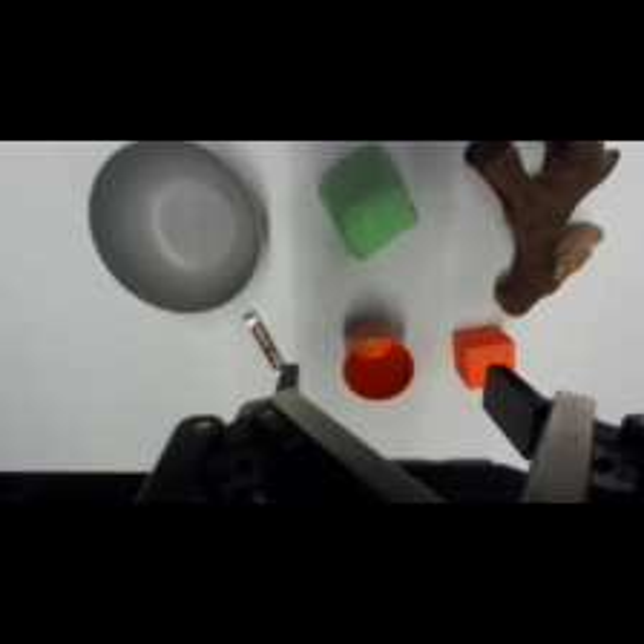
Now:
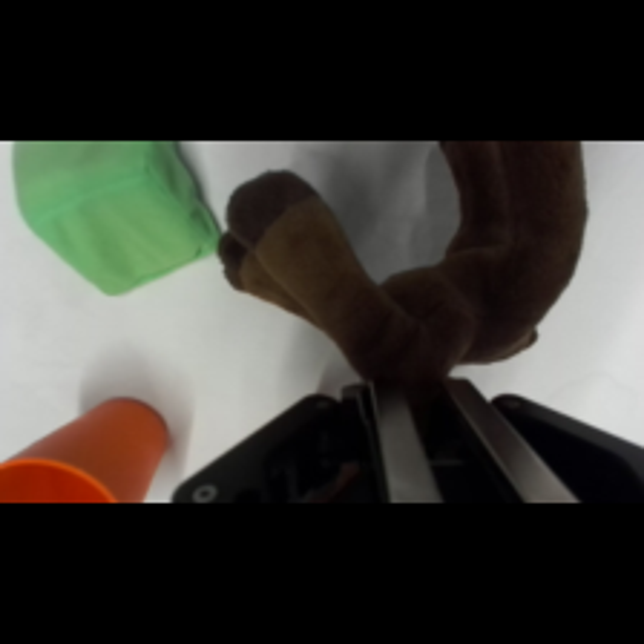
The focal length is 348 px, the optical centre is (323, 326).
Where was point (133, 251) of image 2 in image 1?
[382, 233]
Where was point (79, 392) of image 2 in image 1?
[345, 317]
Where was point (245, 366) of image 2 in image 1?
[434, 284]
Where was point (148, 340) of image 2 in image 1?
[380, 281]
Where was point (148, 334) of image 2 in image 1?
[380, 278]
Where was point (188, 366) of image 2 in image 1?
[402, 291]
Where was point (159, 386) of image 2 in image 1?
[387, 306]
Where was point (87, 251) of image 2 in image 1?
[364, 238]
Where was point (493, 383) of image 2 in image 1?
hidden
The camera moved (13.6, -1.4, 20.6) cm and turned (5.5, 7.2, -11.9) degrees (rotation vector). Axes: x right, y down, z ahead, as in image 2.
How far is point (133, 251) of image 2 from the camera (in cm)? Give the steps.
In image 1: (382, 233)
Lens distortion: small
Without the rotation = (382, 233) rotated by (-5.5, -7.2, 11.9) degrees = (351, 278)
Parallax in x = 351 - 133 = 218 px
Pixels from centre = 351 - 323 = 28 px
Depth = (focal length · move right - pixels from centre · move ahead) / parallax = (348 · 13.6 - 28 · 20.6) / 218 = (4732.8 - 576.8) / 218 = 4156 / 218 = 19.1 cm
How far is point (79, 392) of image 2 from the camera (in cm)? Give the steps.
In image 1: (345, 317)
Lens distortion: small
Without the rotation = (345, 317) rotated by (-5.5, -7.2, 11.9) degrees = (299, 350)
Parallax in x = 299 - 79 = 220 px
Pixels from centre = 299 - 323 = -24 px
Depth = (focal length · move right - pixels from centre · move ahead) / parallax = (348 · 13.6 - (-24) · 20.6) / 220 = (4732.8 - (-494.4)) / 220 = 5227.2 / 220 = 23.8 cm
